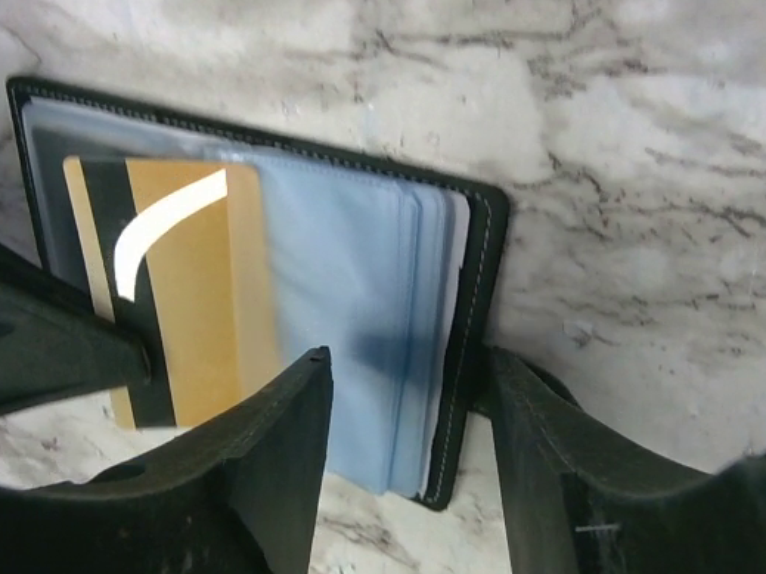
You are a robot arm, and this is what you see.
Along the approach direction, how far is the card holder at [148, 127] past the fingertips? about 6.2 centimetres
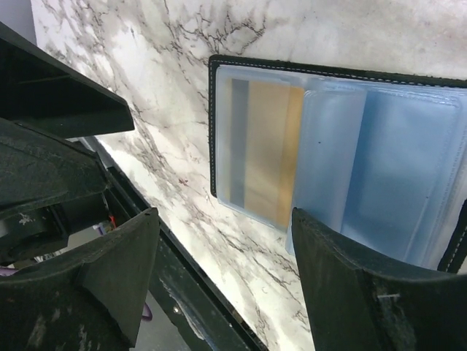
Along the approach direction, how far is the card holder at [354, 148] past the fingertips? about 1.4 centimetres
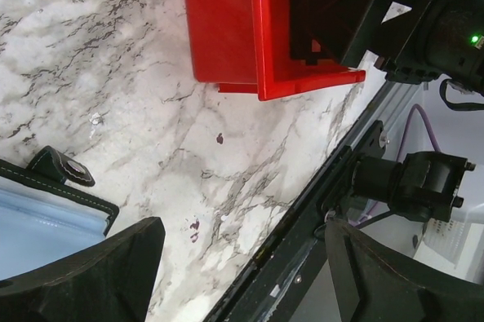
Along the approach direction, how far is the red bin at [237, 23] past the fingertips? about 12.0 centimetres
